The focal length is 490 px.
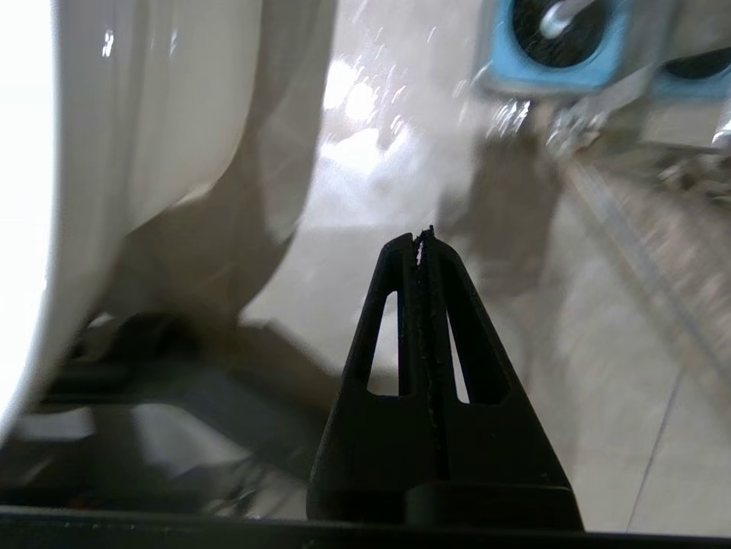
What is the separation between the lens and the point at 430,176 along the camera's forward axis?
0.527 metres

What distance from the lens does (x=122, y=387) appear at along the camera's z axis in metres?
0.402

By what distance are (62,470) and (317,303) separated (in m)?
0.291

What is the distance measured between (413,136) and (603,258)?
0.792 feet

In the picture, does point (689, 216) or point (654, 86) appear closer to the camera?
point (654, 86)

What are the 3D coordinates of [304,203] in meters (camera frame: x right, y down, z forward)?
(-0.068, -0.079, 0.548)

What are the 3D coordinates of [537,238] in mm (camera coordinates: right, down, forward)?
(185, -39, 527)

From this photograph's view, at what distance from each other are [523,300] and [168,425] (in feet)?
1.235

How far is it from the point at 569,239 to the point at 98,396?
0.472 m

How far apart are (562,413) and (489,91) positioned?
0.364m

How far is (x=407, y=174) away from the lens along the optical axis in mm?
529

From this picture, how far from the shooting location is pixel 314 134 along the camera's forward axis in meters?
0.526

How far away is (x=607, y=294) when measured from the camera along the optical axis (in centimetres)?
53.0

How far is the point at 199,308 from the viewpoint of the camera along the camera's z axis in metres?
0.592

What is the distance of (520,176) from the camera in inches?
20.27

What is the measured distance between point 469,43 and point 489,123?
0.080m

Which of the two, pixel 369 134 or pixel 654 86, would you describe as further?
pixel 369 134

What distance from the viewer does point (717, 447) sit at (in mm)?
535

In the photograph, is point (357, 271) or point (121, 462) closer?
point (121, 462)

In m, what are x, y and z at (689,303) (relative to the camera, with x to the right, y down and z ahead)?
(0.330, 0.029, 0.494)

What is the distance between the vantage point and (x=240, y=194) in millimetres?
552
